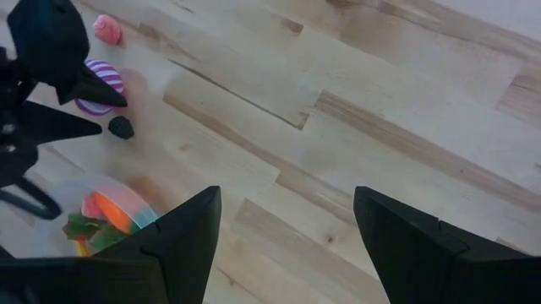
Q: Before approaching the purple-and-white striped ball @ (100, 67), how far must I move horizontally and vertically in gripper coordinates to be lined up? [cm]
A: left by 19.2, then up by 3.7
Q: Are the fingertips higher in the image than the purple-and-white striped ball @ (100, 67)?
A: no
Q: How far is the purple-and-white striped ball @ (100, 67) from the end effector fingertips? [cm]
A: 28.5
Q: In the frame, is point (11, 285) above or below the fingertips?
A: below
